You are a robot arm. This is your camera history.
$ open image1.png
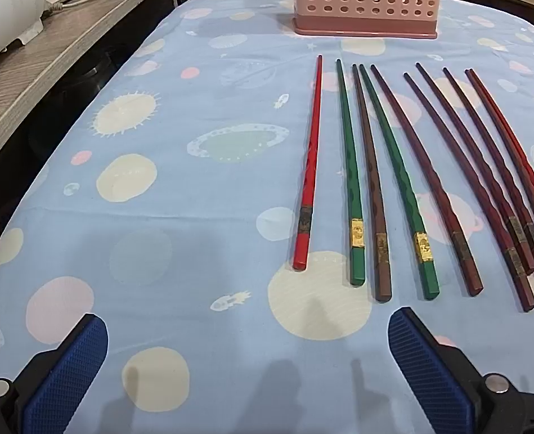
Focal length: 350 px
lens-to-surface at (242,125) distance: 0.263 metres
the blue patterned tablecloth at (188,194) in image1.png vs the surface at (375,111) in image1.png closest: the blue patterned tablecloth at (188,194) in image1.png
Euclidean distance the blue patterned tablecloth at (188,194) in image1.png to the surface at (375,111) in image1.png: 0.164 metres
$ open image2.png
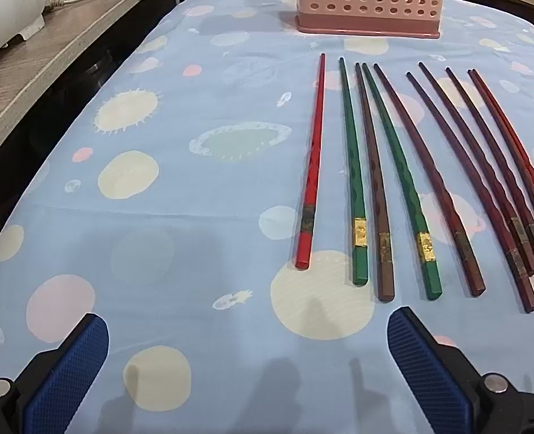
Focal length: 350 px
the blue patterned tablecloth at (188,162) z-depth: 0.239 metres
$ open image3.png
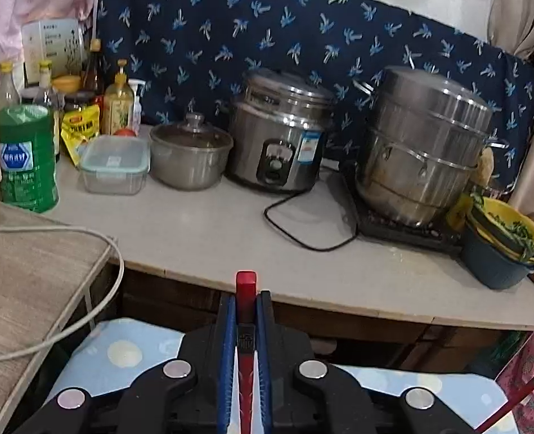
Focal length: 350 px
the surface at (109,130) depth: 0.816 metres
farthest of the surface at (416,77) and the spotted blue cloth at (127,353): the surface at (416,77)
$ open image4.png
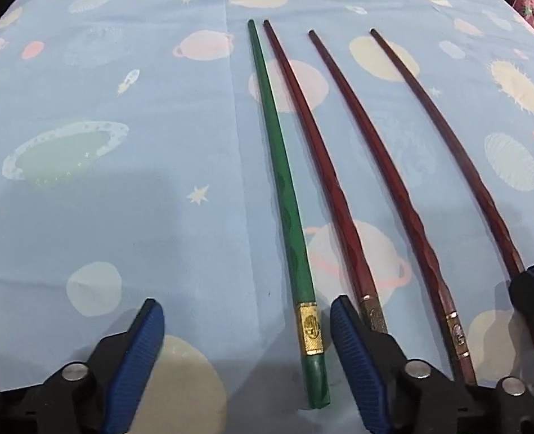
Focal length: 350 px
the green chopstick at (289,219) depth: 0.146 metres
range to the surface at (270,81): 0.191 metres
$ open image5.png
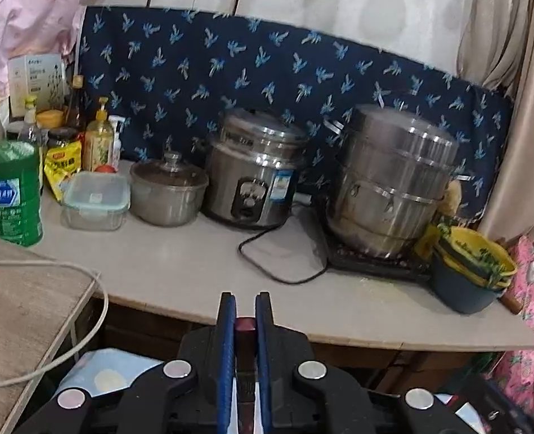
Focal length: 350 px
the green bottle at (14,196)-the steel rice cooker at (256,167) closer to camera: the green bottle
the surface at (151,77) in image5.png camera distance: 0.951 metres
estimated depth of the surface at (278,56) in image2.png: 0.328 metres
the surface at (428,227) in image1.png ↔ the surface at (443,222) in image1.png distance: 0.012 metres
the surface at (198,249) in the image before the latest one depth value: 0.138 metres
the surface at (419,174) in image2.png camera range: 0.220 metres
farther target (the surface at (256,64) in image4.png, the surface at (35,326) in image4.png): the surface at (256,64) in image4.png
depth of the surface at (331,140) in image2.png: 0.244 metres
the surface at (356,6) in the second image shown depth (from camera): 0.334 metres
